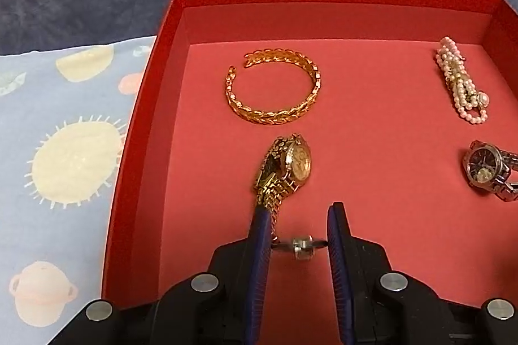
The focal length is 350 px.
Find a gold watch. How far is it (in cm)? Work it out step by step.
Position in the image: (288, 161)
Endpoints: (260, 169), (295, 190)
Apparent span = √((295 - 260)² + (190 - 169)²) = 41 px
Actual span ≈ 2.0 cm
Distance = focal length × actual span / apparent span = 350 × 2.0 / 41 = 17.1 cm
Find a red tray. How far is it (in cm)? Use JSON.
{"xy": [386, 136], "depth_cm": 19.7}
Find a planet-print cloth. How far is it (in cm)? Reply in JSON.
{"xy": [31, 141], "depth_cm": 17.3}
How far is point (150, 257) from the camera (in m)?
0.132
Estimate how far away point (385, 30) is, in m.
0.244
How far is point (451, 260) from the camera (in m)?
0.151
